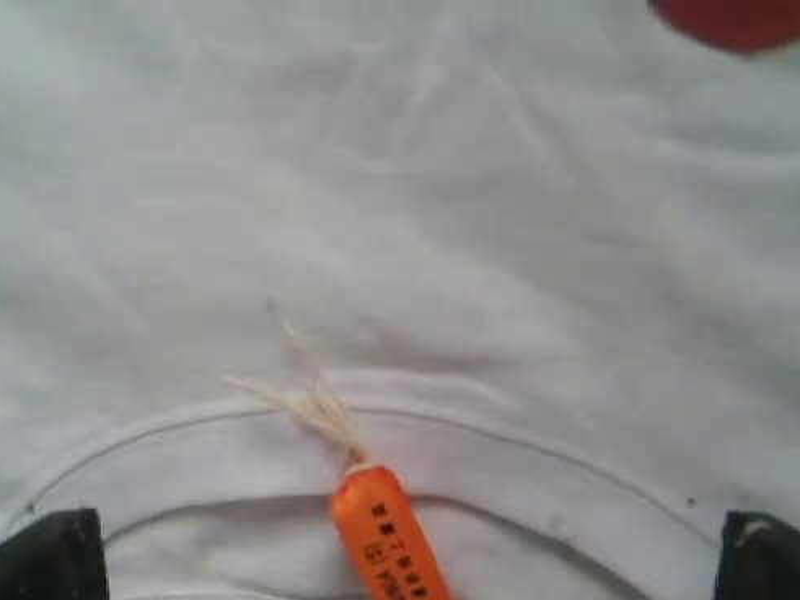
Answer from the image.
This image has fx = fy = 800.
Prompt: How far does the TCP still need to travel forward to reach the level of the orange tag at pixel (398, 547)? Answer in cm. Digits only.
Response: 3.4

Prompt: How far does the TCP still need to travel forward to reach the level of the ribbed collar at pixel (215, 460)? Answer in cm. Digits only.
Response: 5.1

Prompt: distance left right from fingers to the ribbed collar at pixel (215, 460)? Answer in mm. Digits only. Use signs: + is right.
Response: -42

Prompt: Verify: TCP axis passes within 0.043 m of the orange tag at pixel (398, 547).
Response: yes

